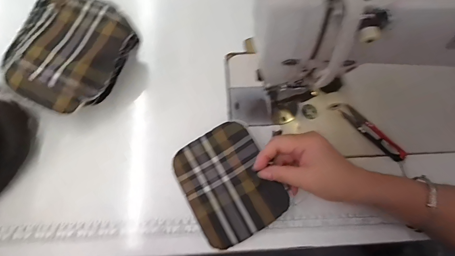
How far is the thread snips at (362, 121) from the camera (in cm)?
44.3
